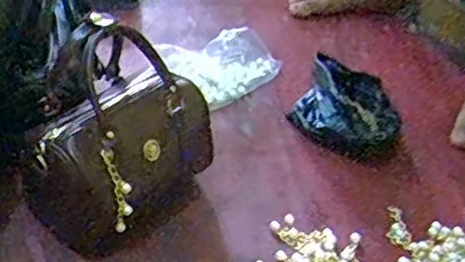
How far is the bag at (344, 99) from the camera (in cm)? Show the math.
Edge pixels: (303, 94), (396, 140)
Physical size ≈ 15.2 cm
Size in the image = √((396 − 303)² + (140 − 94)²) = 104 px
Focal length ≈ 680 px
Distance = focal length × physical size / size in the image = 680 × 15.2 / 104 = 99.4 cm
